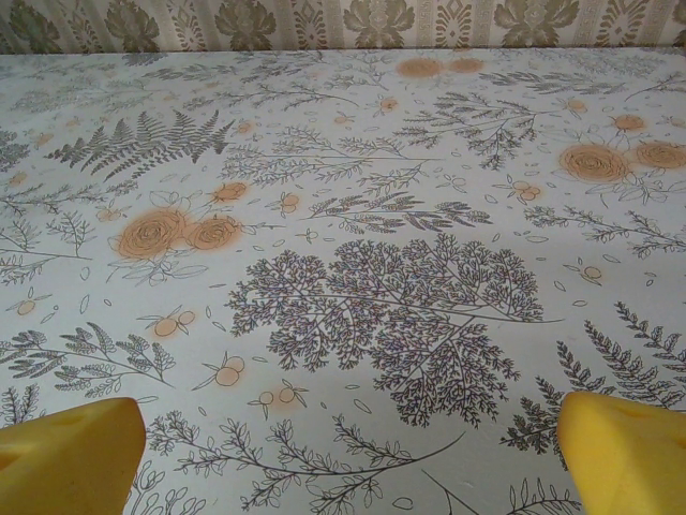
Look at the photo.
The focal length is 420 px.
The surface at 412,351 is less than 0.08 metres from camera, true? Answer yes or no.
no
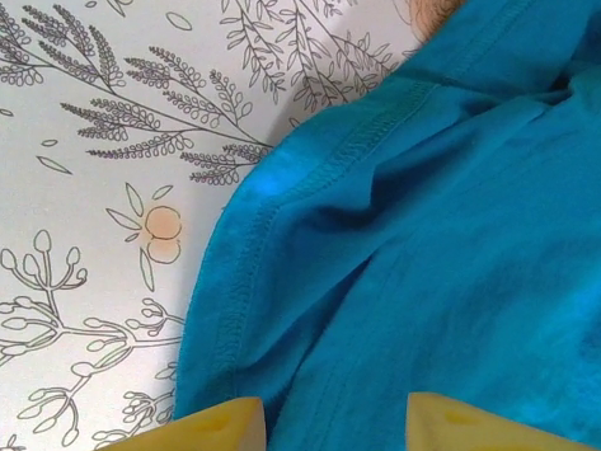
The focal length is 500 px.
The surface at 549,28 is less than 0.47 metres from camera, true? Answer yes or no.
yes
